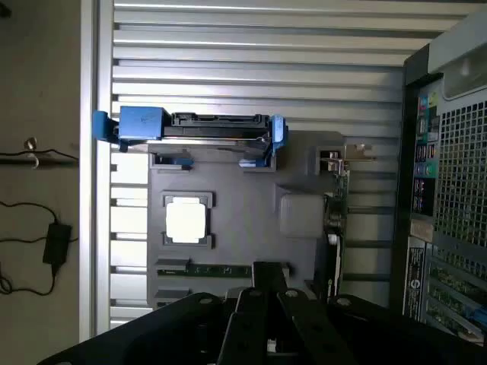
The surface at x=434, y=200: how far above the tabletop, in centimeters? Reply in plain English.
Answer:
The surface at x=434, y=200 is 5.7 cm above the tabletop.
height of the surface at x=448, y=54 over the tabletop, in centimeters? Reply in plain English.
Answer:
Relative to the tabletop, the height of the surface at x=448, y=54 is 8.5 cm.
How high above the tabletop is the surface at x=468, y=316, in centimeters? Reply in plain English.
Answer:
The surface at x=468, y=316 is 8.7 cm above the tabletop.
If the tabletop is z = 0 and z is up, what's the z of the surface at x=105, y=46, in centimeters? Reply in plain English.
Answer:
Measured up from the tabletop, the surface at x=105, y=46 is at 0.0 cm.
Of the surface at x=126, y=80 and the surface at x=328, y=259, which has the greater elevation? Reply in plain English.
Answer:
Of the surface at x=126, y=80 and the surface at x=328, y=259, the surface at x=328, y=259 is higher.
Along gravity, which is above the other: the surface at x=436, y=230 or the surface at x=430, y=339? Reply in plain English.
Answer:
The one that's higher is the surface at x=430, y=339.
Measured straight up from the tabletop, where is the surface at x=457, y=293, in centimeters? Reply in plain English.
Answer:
Relative to the tabletop, the height of the surface at x=457, y=293 is 7.2 cm.
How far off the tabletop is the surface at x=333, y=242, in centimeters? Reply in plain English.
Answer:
The surface at x=333, y=242 is 8.0 cm above the tabletop.
